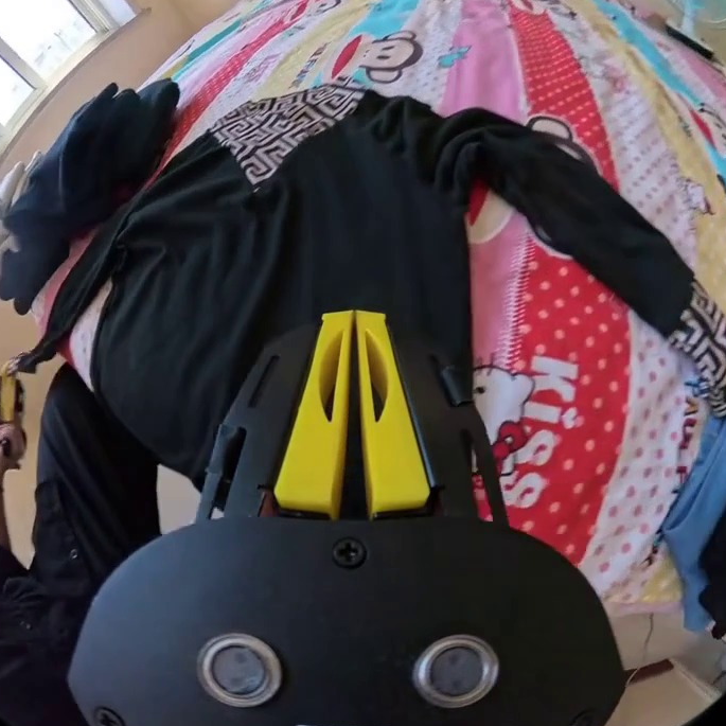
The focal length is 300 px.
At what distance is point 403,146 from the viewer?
31.0 cm

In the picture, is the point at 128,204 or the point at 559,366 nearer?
the point at 559,366

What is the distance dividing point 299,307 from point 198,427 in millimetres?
169

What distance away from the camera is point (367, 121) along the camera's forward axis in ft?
1.12

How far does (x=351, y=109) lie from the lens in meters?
0.35

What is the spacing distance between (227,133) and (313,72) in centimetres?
23.9

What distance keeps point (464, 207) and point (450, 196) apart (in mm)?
20

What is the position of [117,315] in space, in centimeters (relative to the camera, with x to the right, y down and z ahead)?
(-36.5, -5.9, 34.8)

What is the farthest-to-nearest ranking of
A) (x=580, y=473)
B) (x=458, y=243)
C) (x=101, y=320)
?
1. (x=101, y=320)
2. (x=458, y=243)
3. (x=580, y=473)

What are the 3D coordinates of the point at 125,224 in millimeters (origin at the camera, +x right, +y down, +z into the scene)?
(-384, -211, 351)

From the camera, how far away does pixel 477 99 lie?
12.59 inches

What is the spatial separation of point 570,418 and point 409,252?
0.713ft

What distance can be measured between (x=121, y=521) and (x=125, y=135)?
2.508 ft

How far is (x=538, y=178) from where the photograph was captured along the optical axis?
0.26 meters

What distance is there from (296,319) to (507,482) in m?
0.25

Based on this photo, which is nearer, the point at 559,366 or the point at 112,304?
the point at 559,366

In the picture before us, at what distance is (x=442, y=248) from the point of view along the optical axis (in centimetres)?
27.6

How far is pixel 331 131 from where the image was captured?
1.136 ft

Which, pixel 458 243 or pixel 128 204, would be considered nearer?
pixel 458 243

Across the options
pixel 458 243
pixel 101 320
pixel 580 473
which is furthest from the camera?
pixel 101 320

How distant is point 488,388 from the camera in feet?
0.80

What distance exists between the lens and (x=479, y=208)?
0.29 m

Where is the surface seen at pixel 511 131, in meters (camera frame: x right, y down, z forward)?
(0.197, -0.287, 0.280)
